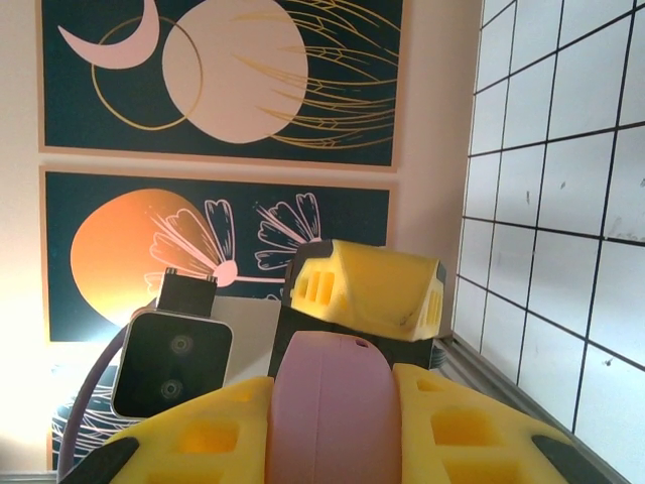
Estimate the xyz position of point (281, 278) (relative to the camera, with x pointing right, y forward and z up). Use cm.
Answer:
(-7.5, 74.3, -6.1)

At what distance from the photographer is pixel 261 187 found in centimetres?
72.2

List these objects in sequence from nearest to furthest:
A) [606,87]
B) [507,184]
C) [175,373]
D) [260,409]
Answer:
[260,409] < [175,373] < [606,87] < [507,184]

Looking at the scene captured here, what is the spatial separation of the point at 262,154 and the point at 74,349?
505 mm

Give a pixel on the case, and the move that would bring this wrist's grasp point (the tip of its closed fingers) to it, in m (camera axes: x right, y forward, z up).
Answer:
[328, 408], offset (-0.001, -0.023, 0.006)

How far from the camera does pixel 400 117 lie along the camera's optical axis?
72.1 cm

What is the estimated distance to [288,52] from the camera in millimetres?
699

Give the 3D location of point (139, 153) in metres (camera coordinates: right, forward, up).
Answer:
(-0.323, 0.701, 0.164)

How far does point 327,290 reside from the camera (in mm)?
125

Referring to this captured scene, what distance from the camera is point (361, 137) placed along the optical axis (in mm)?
723

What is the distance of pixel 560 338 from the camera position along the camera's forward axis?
42.2 cm

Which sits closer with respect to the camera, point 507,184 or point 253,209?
point 507,184

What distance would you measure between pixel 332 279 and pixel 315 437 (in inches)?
2.42

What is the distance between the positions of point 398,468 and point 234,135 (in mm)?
705

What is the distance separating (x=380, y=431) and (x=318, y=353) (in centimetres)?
2.0

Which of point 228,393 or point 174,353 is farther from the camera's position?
point 174,353

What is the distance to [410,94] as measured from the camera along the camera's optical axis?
717 millimetres

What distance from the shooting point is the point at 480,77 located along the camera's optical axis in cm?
62.9
